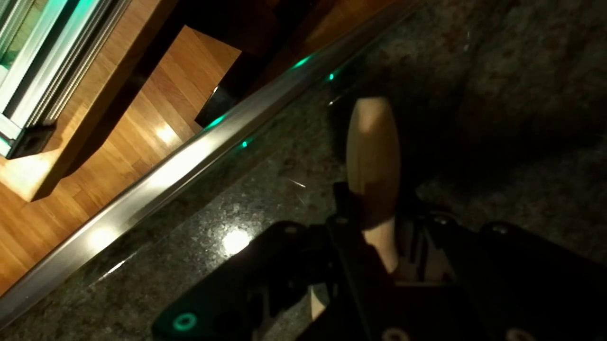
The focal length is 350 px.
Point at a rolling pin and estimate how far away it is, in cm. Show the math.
Location: (372, 147)
Endpoints: (348, 185), (399, 185)
Size in pixels = 399 − 348 = 51 px
Physical size ≈ 2.3 cm
Distance = focal length × physical size ÷ size in pixels = 350 × 2.3 ÷ 51 = 15.8 cm
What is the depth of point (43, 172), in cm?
38.2
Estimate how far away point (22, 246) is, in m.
1.314
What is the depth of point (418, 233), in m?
0.139
